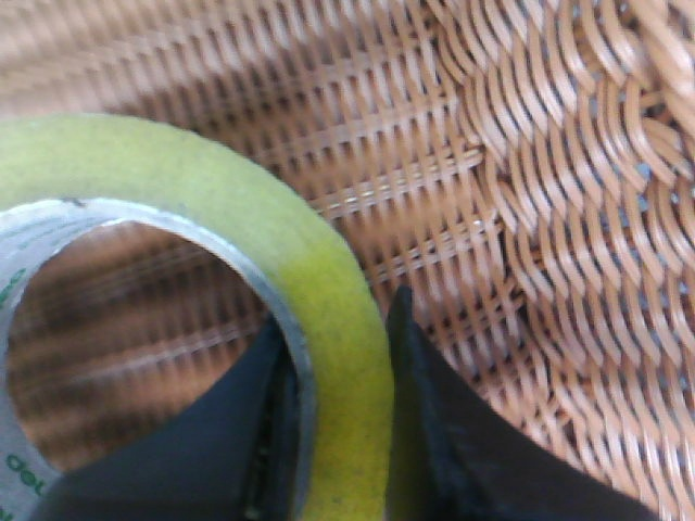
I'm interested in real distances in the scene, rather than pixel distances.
measured distance point (156,83) to point (216,440): 5 inches.
point (315,250) observed depth: 4 inches.
point (580,426) / point (381,388) distance: 3 inches.
